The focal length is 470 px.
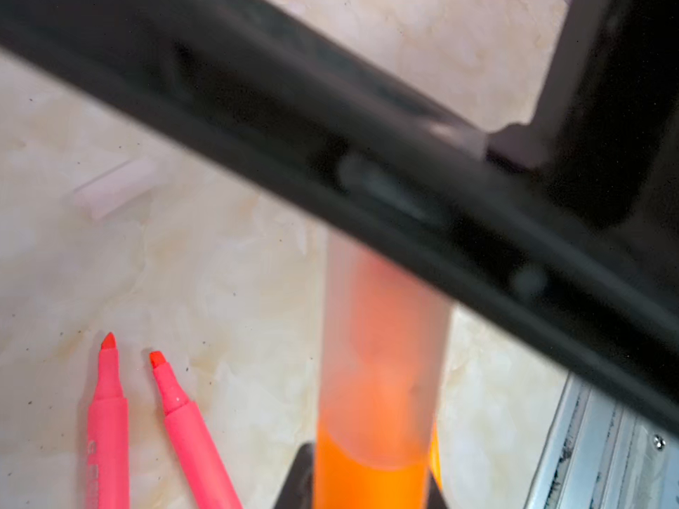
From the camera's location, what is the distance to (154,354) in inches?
8.72

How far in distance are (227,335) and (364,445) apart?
0.190 meters

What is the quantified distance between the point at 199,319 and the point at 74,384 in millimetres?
57

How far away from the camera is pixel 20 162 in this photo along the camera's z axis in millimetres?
229

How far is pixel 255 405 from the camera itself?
0.240m

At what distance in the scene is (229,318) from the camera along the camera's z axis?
0.815 feet

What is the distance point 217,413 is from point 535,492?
7.63 inches

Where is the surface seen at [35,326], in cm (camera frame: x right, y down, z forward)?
(-13.1, 2.8, 21.3)

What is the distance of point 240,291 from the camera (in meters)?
0.255

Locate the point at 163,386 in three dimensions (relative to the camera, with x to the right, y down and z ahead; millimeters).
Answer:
(-77, 53, 218)

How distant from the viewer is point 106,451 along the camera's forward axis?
199mm

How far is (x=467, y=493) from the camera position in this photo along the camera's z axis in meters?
0.274

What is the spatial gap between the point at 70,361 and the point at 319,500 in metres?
0.183

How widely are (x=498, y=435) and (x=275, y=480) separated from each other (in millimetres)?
140

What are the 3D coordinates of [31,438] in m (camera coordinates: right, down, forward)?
(-0.122, 0.067, 0.201)

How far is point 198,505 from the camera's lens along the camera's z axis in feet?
0.697

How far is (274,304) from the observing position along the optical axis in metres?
0.261

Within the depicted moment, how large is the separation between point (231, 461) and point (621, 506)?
9.97 inches
